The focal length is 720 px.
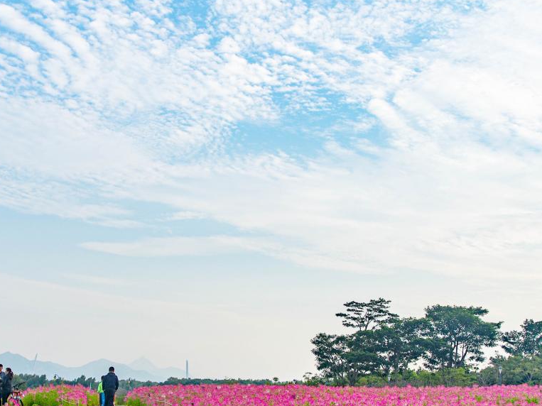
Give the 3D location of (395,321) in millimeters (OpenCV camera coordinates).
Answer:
(8871, 8585, 52059)

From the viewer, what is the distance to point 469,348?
199 feet

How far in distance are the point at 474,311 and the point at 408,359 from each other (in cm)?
1057

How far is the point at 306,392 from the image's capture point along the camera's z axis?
16004 mm

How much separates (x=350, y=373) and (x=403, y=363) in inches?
216

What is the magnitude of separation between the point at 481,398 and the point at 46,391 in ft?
44.3

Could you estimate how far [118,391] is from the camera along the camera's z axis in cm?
4024

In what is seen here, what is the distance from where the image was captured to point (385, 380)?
112ft

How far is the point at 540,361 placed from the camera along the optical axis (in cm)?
4427

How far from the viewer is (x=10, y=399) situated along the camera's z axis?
1665 cm

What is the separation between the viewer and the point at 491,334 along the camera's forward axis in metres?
60.4

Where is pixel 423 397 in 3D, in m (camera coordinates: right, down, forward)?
(2.95, 3.81, 13.98)

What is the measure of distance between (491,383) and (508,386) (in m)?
16.5

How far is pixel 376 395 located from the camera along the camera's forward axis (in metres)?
14.3

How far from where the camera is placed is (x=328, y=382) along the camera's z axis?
131 feet

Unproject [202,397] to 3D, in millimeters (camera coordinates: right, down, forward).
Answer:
(-1595, 4561, 16426)
